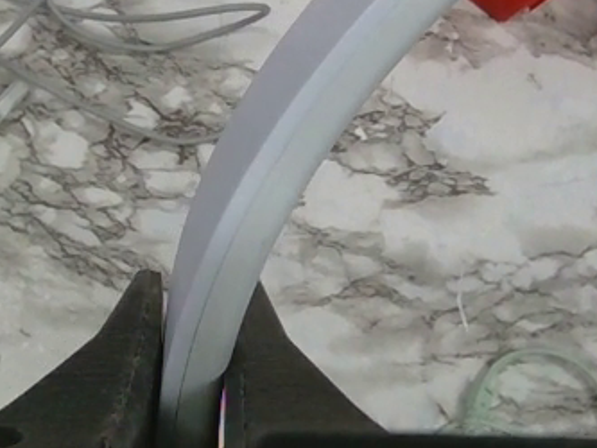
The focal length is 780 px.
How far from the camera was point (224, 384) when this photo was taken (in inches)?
3.76

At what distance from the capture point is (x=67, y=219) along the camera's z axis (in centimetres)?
41.1

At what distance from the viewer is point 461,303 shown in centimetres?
47.3

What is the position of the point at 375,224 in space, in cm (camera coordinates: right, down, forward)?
(4.4, 0.0, 46.4)

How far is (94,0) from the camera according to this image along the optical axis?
0.432m

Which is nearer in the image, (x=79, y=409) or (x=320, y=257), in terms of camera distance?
(x=79, y=409)

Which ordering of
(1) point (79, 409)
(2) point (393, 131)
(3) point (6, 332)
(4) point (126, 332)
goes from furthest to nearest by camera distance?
(2) point (393, 131), (3) point (6, 332), (4) point (126, 332), (1) point (79, 409)

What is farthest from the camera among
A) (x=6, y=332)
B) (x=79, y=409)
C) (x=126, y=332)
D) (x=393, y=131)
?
(x=393, y=131)

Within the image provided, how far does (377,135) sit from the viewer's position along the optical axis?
47.3 cm

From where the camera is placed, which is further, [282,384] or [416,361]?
[416,361]

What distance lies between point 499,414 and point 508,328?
5.1 cm

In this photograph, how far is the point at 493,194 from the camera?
490 mm

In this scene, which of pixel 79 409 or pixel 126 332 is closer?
pixel 79 409

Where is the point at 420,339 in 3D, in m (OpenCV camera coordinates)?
(0.070, 0.067, 0.461)

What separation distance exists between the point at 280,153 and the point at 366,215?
37.9 centimetres

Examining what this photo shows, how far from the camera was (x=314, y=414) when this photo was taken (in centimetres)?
8.1

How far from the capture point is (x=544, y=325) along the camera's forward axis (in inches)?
19.17

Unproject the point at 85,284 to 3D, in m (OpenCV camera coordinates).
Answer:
(-0.114, 0.032, 0.409)

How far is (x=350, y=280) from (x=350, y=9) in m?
0.372

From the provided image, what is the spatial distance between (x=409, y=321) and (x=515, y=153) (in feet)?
0.428

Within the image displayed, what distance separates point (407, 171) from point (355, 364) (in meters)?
0.120

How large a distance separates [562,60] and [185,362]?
0.481 m

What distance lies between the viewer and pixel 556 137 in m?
0.510
